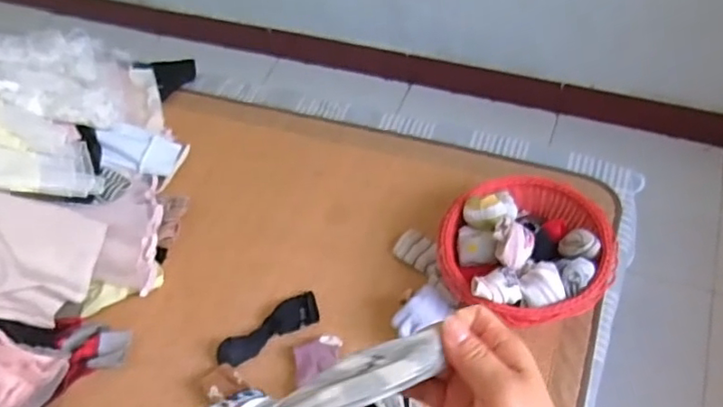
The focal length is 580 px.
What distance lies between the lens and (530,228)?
0.937m

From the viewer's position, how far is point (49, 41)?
130.0 cm

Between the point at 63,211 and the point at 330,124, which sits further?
the point at 330,124

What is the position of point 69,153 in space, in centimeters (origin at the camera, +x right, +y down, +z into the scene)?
(-53.9, -9.3, 117.0)

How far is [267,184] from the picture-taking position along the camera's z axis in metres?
1.187

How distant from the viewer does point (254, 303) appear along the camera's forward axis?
41.43 inches

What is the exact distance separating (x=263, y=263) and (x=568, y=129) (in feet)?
3.460

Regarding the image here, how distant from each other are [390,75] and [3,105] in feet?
3.671

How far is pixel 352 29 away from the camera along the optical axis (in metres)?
1.877

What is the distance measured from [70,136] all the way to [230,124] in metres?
0.296

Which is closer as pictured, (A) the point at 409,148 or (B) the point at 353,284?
(B) the point at 353,284

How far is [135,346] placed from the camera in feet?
3.433

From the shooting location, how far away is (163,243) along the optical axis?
3.681ft

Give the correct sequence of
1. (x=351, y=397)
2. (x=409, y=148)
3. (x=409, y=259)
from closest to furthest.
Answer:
(x=351, y=397), (x=409, y=259), (x=409, y=148)

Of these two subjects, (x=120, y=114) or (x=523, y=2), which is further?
(x=523, y=2)

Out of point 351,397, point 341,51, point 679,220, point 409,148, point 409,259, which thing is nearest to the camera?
point 351,397

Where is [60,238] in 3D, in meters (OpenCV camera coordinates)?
(-0.516, 0.062, 1.088)

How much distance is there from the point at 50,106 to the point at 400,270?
2.418 ft

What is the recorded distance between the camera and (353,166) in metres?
1.177

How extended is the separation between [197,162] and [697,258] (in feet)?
4.111

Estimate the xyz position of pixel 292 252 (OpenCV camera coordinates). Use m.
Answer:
(-0.123, 0.091, 1.097)

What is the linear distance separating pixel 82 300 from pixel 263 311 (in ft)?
1.020

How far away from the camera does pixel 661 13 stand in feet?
4.535
